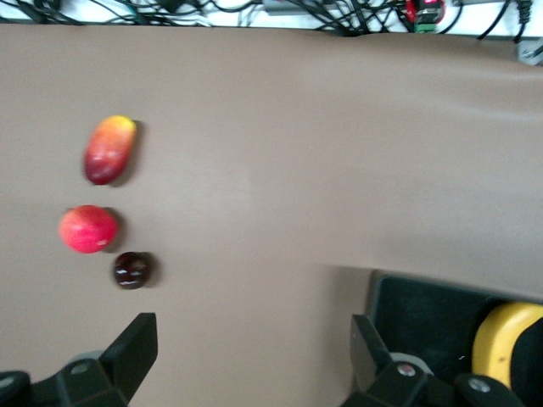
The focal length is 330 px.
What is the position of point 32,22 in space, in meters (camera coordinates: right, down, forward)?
(-0.439, -0.336, 0.594)

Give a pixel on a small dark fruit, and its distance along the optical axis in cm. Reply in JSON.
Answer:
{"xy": [131, 270], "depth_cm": 50.9}

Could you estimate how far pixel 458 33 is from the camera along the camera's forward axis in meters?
0.495

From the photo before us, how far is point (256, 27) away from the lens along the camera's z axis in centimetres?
53.9

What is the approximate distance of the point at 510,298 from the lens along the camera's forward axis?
47.4 centimetres

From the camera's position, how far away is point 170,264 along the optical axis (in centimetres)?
55.1

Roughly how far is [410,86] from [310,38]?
0.578ft

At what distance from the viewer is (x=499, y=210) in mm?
483

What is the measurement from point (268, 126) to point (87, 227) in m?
0.324

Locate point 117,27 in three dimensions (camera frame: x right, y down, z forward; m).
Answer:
(-0.275, -0.315, 0.572)

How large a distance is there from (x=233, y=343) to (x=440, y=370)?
1.053ft

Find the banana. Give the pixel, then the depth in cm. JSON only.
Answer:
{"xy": [512, 335], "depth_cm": 44.9}

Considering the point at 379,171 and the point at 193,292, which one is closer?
the point at 379,171

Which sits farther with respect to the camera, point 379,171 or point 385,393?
point 379,171

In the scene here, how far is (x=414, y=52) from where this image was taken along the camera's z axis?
19.84 inches

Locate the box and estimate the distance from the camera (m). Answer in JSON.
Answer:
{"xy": [441, 310], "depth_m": 0.491}

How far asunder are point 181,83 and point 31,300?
472 mm

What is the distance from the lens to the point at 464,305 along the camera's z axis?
48.7cm

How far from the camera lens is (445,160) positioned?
0.495 metres
